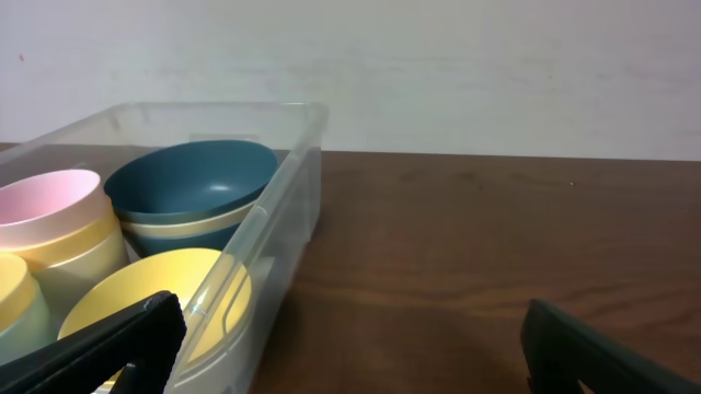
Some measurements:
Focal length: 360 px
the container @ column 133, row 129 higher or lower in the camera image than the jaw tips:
higher
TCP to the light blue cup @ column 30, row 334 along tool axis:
0.08 metres
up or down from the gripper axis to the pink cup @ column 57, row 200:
down
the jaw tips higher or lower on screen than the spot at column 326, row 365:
higher
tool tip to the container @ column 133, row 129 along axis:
0.35 metres
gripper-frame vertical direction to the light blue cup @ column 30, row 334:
down
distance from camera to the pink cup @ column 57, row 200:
0.25 metres
